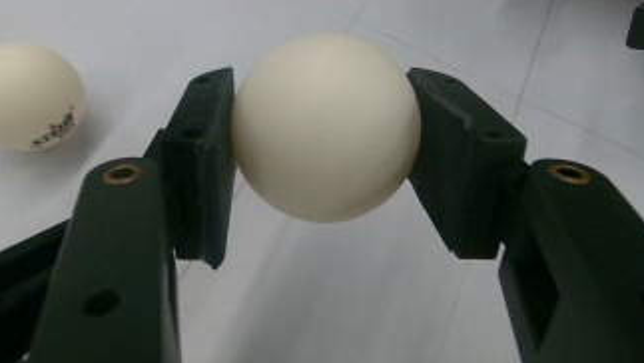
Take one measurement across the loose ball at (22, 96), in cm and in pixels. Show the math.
True size: about 3.8 cm
Opposite edges: (22, 44), (22, 150)
Size in the image = 150 - 44 = 106 px
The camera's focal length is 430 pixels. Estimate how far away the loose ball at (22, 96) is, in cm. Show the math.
Distance = focal length * true size / size in the image = 430 * 3.8 / 106 = 15.4 cm
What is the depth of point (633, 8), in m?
0.26
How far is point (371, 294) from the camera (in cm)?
15.7
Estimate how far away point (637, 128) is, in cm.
21.2
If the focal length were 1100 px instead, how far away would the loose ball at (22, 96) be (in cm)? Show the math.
Distance = focal length * true size / size in the image = 1100 * 3.8 / 106 = 39.4 cm
